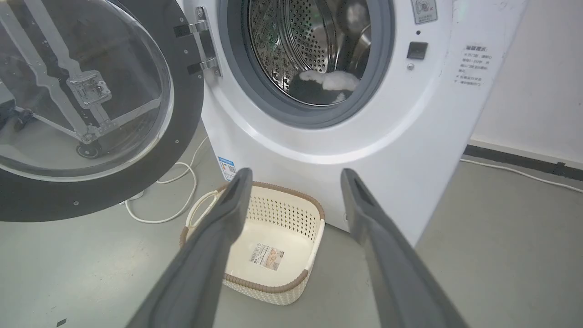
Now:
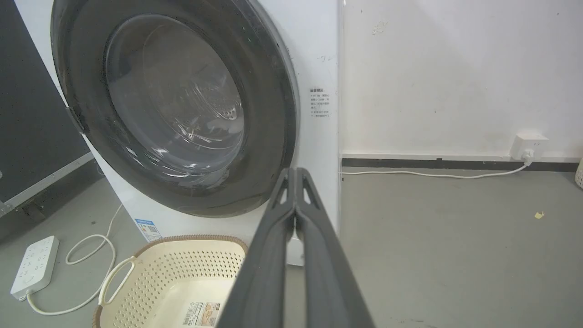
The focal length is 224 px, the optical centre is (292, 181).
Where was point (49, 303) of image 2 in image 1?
[142, 211]
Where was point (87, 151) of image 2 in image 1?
hidden
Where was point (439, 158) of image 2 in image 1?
[561, 163]
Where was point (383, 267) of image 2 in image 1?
[460, 268]
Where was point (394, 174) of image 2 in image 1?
[496, 168]
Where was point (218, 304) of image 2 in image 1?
[282, 252]
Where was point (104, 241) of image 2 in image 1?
[188, 170]
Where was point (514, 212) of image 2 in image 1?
out of view
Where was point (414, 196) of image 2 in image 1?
[516, 200]
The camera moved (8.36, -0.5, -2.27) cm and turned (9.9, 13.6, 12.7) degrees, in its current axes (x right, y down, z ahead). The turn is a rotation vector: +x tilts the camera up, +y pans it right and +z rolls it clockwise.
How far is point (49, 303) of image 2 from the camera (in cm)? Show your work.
In image 1: (142, 211)
Lens distortion: too large to triangulate
Depth by eye ~ 62.9 cm
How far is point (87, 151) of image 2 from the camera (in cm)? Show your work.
In image 1: hidden, so can't triangulate
Depth by eye ~ 111.4 cm
